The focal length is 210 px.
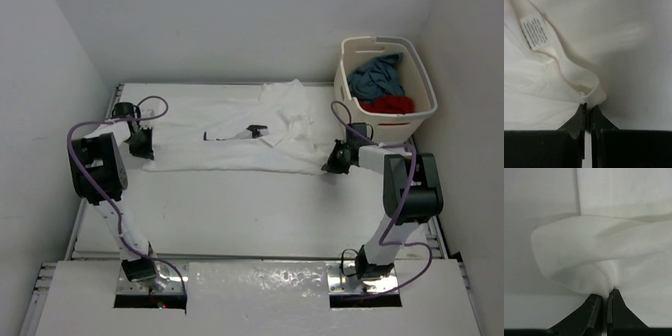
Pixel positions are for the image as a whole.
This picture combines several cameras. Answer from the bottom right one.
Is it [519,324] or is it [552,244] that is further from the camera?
[519,324]

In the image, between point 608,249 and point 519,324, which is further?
point 519,324

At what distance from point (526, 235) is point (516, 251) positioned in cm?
1.3

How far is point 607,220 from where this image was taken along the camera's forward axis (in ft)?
0.41

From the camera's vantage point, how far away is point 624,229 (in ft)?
0.42

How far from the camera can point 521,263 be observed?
140mm

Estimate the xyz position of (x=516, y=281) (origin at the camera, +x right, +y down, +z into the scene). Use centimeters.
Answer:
(-4.8, 2.0, 14.6)

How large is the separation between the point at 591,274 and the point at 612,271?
14 mm

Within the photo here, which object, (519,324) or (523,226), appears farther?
(519,324)

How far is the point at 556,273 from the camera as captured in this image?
0.14 m

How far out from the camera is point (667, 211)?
0.12m

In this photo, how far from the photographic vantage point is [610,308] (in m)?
0.10

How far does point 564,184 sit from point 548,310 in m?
0.09

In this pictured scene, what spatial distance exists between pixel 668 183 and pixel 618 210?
0.104ft

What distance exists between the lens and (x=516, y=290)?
149 mm

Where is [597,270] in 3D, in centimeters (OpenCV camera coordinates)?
(0.6, 1.3, 14.0)

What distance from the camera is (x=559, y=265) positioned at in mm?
140
